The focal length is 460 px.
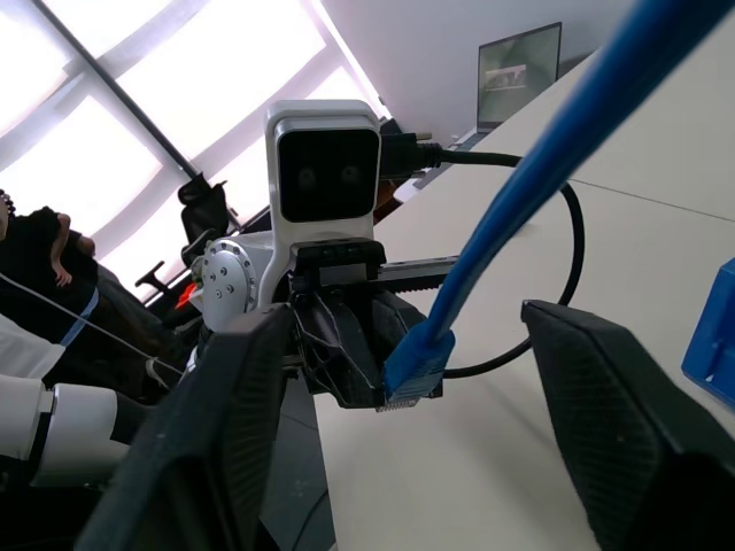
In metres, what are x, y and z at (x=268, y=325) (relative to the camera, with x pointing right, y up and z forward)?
(-0.018, -0.009, 0.089)

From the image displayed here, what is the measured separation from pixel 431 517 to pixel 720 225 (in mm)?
299

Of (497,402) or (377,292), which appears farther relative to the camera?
(497,402)

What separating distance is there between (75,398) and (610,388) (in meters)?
0.39

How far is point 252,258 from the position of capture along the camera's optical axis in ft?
0.83

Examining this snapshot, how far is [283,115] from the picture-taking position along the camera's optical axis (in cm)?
17.0

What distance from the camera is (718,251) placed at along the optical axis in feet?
1.04

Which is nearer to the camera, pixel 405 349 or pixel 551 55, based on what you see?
pixel 405 349

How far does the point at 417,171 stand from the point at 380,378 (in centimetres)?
11.4

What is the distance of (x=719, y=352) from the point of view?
0.725ft

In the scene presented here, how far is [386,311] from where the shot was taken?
170mm

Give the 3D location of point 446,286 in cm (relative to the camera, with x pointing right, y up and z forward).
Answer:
(1.6, -0.2, 8.4)

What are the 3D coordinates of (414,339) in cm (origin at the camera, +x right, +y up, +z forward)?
(1.2, -1.4, 10.1)

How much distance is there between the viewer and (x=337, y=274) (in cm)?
18.0

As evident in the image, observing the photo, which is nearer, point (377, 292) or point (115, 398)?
point (377, 292)

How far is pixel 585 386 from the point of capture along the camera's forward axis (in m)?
0.07

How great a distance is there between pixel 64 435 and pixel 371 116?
321 mm

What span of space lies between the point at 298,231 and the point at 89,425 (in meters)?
0.27

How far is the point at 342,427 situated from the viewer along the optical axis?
1.392 ft

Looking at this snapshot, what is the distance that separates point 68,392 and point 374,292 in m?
0.29

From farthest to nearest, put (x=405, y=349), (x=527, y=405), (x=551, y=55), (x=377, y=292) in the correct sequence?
1. (x=551, y=55)
2. (x=527, y=405)
3. (x=377, y=292)
4. (x=405, y=349)

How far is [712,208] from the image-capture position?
34.8 cm

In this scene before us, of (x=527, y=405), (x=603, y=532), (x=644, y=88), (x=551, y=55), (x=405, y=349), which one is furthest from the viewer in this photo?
(x=551, y=55)
